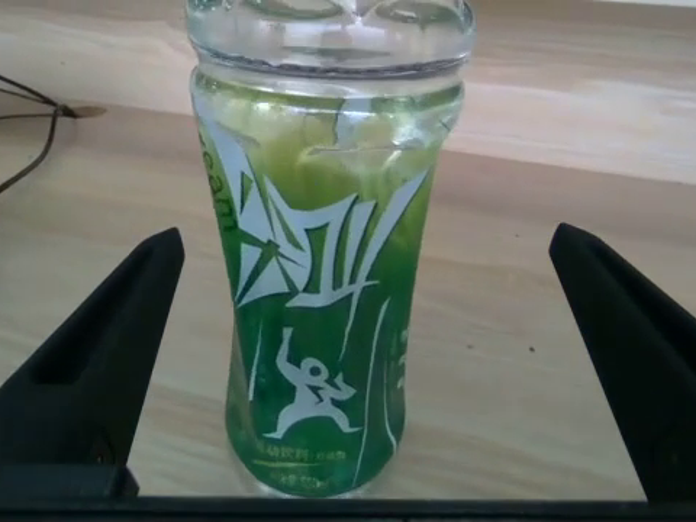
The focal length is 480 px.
Could you estimate how far the counter near (628, 160) is from the camera? 46.7 cm
From the camera, how far is the point at (322, 216)? 10.6 cm
Which of these two is further from the camera: the point at (518, 400), the point at (177, 131)? the point at (177, 131)
Estimate how far from the lens the point at (93, 22) is. 55.6 cm
Which one's further back, the point at (648, 370) or the point at (473, 74)? the point at (473, 74)
